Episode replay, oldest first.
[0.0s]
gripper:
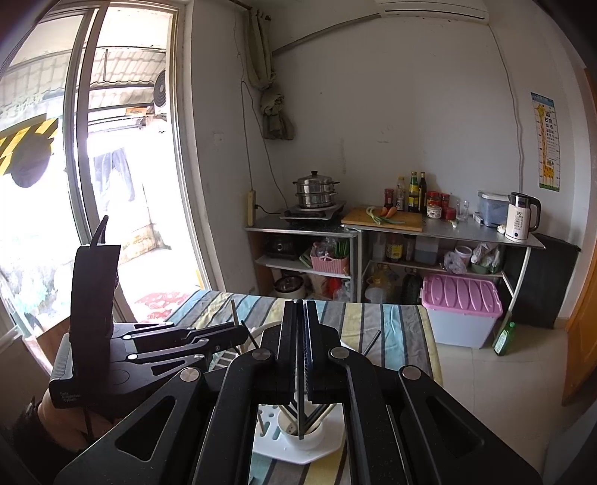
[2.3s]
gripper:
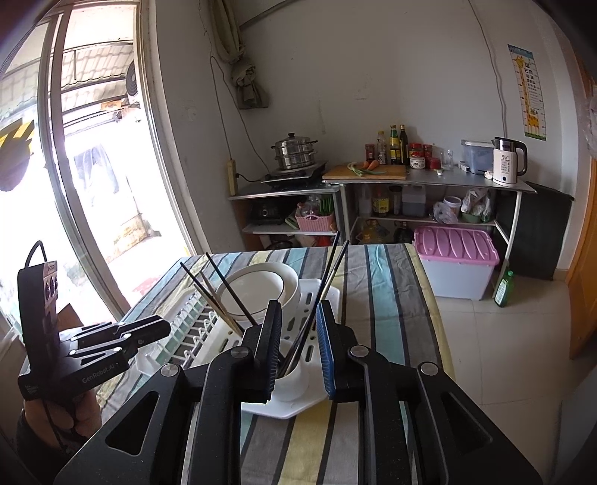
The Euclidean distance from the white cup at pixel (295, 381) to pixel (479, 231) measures 1.52 m.
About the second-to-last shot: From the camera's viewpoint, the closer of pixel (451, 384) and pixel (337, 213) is pixel (451, 384).
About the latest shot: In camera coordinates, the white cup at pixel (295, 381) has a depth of 0.25 m.
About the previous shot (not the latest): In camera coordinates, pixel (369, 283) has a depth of 1.46 m.
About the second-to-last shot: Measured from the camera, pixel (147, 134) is 2.36 m away.
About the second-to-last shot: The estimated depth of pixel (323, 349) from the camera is 0.08 m.
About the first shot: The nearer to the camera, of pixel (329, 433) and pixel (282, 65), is pixel (329, 433).
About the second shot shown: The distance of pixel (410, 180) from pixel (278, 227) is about 0.86 m.
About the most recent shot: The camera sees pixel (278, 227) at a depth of 1.48 m.
